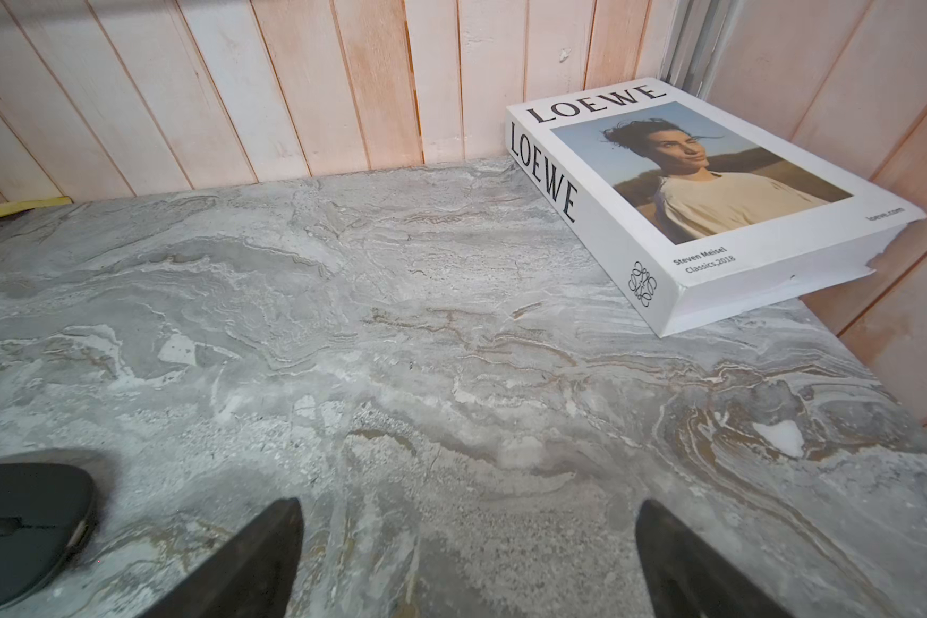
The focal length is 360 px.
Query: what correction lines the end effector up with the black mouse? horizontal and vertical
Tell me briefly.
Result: Adjust 7.7 in to the left and 2.5 in down.
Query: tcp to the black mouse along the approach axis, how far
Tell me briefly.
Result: Roughly 1.7 in.
